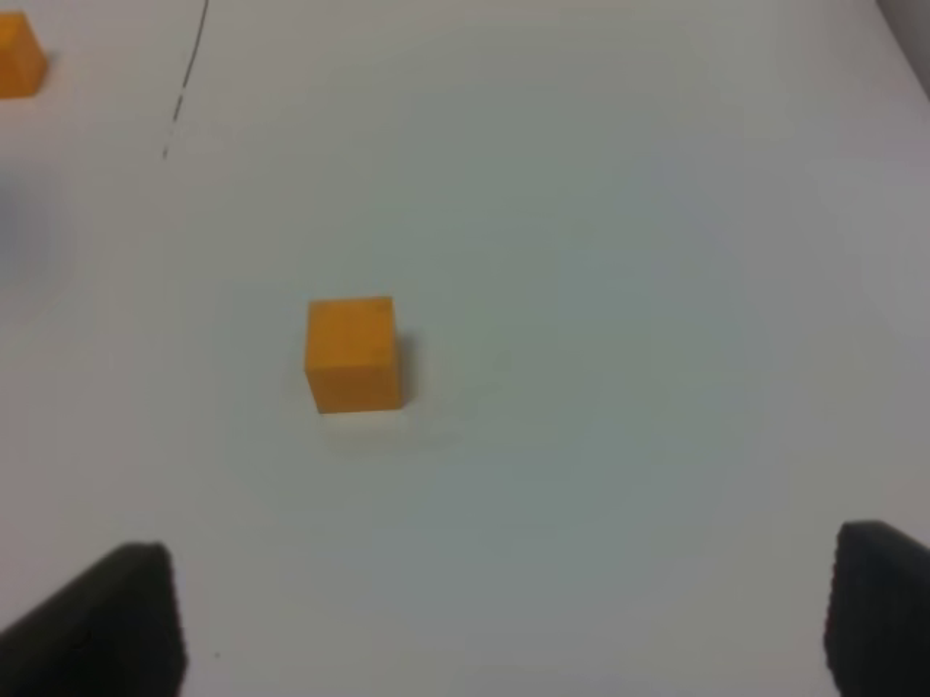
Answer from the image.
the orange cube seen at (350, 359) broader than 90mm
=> nope
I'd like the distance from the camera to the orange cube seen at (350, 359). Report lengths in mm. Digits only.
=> 376
